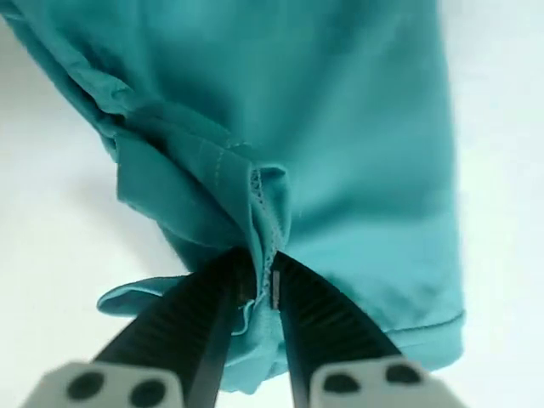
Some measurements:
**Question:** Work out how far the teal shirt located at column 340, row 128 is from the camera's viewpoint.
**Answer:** 14.6 centimeters

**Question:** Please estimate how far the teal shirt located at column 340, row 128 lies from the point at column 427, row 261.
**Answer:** 7.4 centimeters

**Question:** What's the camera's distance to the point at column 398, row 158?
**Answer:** 15.3 centimeters

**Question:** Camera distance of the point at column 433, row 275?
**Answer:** 17.6 centimeters

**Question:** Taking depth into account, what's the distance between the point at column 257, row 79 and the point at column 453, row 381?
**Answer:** 18.7 centimeters

